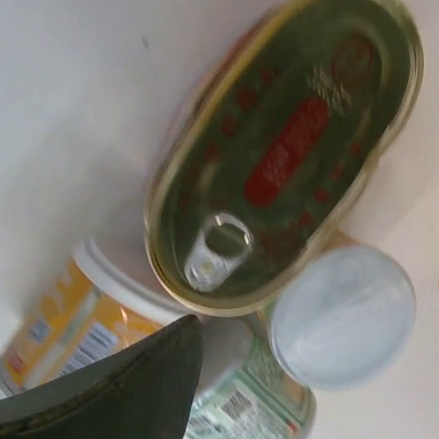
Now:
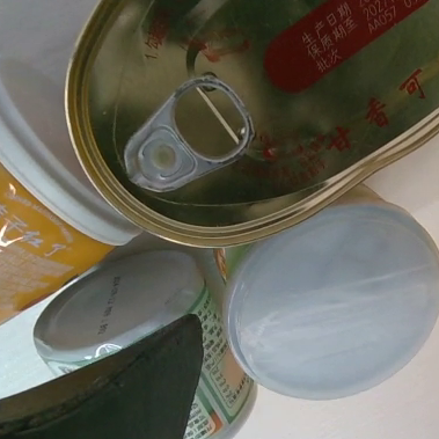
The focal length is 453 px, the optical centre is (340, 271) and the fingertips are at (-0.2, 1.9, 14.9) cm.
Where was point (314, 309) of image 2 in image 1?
[327, 327]
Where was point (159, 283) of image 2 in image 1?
[224, 343]
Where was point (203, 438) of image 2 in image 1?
out of view
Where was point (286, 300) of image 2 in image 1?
[307, 326]
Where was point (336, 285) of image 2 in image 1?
[336, 307]
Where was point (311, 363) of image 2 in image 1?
[339, 362]
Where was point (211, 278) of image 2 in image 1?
[257, 330]
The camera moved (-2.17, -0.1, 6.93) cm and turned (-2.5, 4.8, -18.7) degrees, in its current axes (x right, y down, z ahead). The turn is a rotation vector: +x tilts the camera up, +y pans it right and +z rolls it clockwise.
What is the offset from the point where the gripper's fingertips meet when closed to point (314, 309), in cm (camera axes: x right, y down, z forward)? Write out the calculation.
Same point in image 1: (327, 327)
Lens distortion: small
With the camera's turn undone = (327, 327) rotated by (2.5, -4.8, 18.7) degrees = (275, 294)
Shift in x = 275 - 314 = -39 px
Pixels from centre = 275 - 340 = -65 px
Depth = (focal length * move right - pixels from centre * move ahead) / shift = (453 * (-2.17) - (-65) * 6.93) / (-39) = (-983.01 - (-450.45)) / (-39) = -532.56 / (-39) = 13.7 cm
Right of the camera = (x - centre x) * depth / focal length = (314 - 340) * 13.7 / 453 = -0.8 cm
Down from the camera = (y - centre y) * depth / focal length = (309 - 271) * 13.7 / 453 = 1.1 cm
Offset = (right, down, depth) - fingertips = (-0.8, 1.1, 13.7) - (-0.2, 1.9, 14.9) = (-0.6, -0.8, -1.2) cm
Would the fingertips close on that exact spot? maybe
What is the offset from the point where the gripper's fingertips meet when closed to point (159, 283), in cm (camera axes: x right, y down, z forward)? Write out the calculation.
Same point in image 1: (224, 343)
Lens distortion: small, but the shift is too small to rely on once the turn is undone
Estimated depth: about 17.3 cm
Right of the camera = (x - centre x) * depth / focal length = (159 - 340) * 17.3 / 453 = -6.9 cm
Down from the camera = (y - centre y) * depth / focal length = (283 - 271) * 17.3 / 453 = 0.5 cm
Offset = (right, down, depth) - fingertips = (-6.9, 0.5, 17.3) - (-0.2, 1.9, 14.9) = (-6.7, -1.4, 2.4) cm
Would the fingertips close on that exact spot? no
